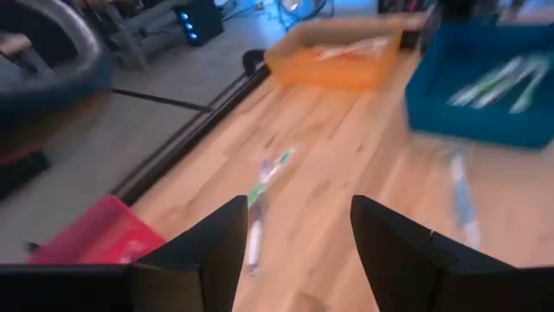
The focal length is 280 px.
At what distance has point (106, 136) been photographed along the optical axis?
250.0 centimetres

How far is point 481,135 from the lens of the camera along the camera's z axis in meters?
0.36

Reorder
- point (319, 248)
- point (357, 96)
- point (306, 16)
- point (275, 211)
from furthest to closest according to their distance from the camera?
point (306, 16) → point (357, 96) → point (275, 211) → point (319, 248)

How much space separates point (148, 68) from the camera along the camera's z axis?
337.2cm

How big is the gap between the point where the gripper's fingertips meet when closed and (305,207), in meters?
0.28

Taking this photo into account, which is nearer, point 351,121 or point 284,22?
point 351,121

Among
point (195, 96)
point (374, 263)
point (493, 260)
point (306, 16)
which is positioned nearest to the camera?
point (493, 260)

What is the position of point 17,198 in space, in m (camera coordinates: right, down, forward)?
(-2.008, 0.309, 2.134)

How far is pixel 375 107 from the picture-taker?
499 mm

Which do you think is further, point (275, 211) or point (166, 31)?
point (166, 31)

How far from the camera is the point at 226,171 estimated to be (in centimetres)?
48.0

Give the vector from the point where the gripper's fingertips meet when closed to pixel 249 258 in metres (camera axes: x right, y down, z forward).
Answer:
(-0.046, 0.106, 0.241)

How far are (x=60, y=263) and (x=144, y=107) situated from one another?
2.65m

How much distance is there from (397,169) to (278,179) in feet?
0.57

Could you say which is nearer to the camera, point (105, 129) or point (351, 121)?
point (351, 121)

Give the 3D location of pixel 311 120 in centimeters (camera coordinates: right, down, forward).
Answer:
(6.0, -7.0, 52.0)

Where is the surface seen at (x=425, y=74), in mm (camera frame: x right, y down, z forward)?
(247, -141, 468)

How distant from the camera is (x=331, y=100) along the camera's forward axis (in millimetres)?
553

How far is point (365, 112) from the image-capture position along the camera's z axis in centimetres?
49.9

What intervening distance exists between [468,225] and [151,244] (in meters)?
0.41

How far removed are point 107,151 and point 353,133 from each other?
2400 mm

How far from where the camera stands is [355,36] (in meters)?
0.67

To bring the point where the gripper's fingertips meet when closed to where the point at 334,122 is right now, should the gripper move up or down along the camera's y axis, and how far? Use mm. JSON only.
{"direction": "up", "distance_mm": 83}

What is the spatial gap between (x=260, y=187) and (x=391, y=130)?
0.747 feet

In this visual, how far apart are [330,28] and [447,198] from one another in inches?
20.40

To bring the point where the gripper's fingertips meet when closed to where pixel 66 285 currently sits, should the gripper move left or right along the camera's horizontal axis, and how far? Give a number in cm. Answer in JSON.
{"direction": "left", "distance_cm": 3.6}

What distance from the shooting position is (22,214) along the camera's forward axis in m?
1.98
